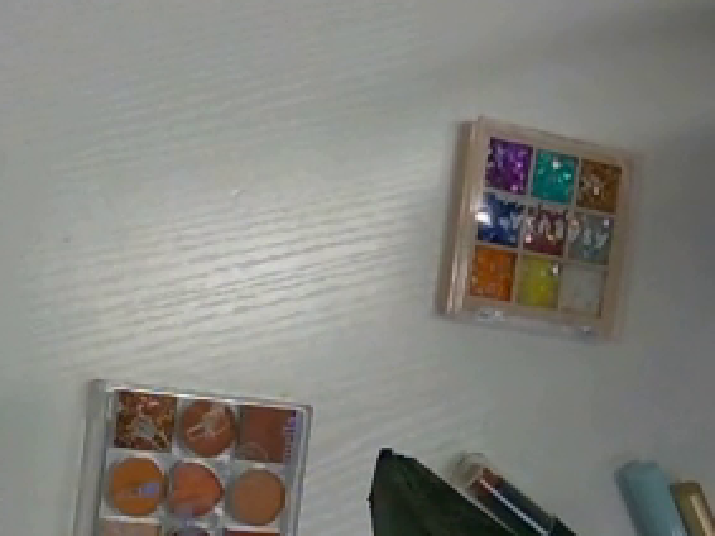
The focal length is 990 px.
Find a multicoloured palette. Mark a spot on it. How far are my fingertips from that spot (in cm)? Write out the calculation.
Where the fingertips would meet: at (179, 471), depth ≈ 14.9 cm
Multicoloured palette: at (544, 206), depth ≈ 35.7 cm
Ahead = object depth - fingertip depth = 35.7 - 14.9 = 20.8 cm
Right of the fingertips ≈ 12.2 cm
Down from the fingertips ≈ -7.0 cm
Total distance = √(ahead² + right² + down²) = √(20.8² + 12.2² + (-7.0)²) = 25.1 cm
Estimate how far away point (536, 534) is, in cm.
35.1
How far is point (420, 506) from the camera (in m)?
0.118
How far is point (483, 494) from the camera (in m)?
0.349
